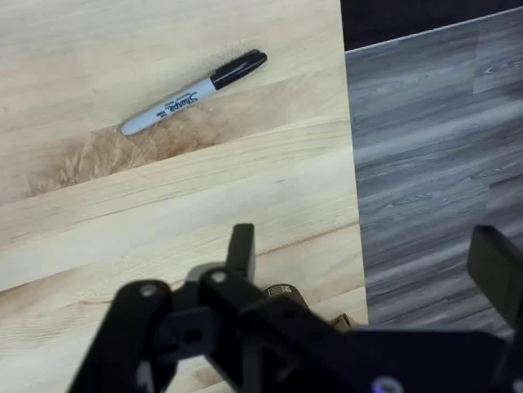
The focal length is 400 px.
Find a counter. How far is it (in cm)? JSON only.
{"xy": [46, 262], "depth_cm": 38.7}
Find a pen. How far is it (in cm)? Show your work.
Pixel: (193, 93)
Edge pixels: (121, 133), (264, 53)
Size in pixels = √((264 - 121)² + (133 - 53)²) = 164 px
True size ≈ 13.8 cm
Distance = focal length × true size / size in pixels = 400 × 13.8 / 164 = 33.7 cm
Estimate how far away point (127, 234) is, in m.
0.396
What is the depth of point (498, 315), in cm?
237.3
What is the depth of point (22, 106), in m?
0.313
